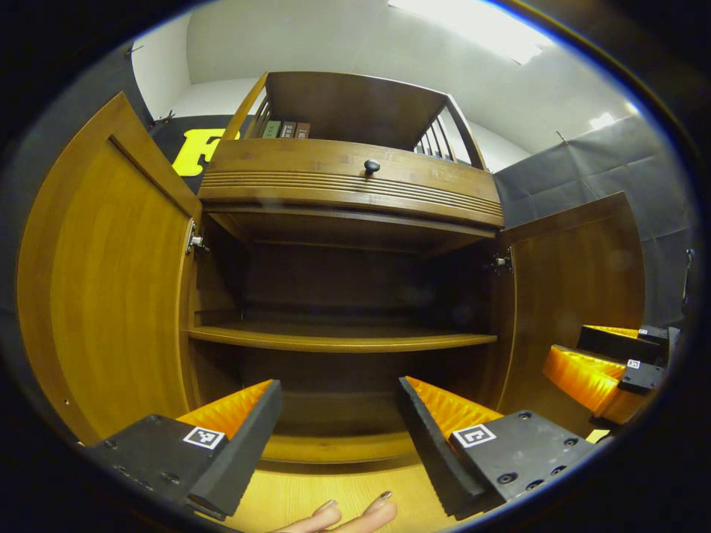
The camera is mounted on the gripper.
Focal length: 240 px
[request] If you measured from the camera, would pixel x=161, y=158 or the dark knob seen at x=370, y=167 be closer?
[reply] pixel x=161, y=158
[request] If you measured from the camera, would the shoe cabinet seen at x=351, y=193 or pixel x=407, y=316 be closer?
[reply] the shoe cabinet seen at x=351, y=193
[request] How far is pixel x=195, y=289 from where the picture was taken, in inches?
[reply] ~11.9 in
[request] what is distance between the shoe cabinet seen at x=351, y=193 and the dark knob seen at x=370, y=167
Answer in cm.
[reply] ~6.3 cm
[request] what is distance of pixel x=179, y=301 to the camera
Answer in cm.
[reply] ~25.1 cm
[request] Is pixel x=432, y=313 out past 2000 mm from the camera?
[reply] no
